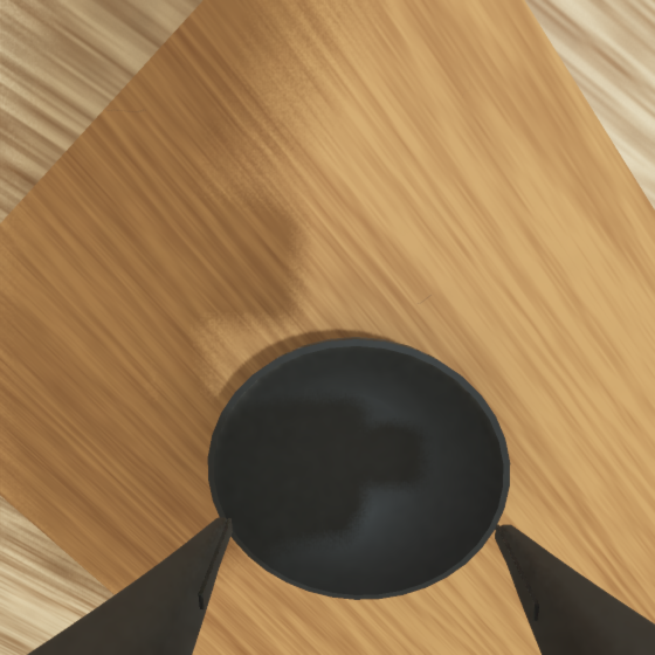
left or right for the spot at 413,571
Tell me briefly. Right, judging by the image.
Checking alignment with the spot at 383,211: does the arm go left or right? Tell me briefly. The answer is right.
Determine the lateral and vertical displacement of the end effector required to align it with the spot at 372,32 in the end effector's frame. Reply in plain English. 0.5 centimetres to the right and 16.2 centimetres up in the gripper's own frame.
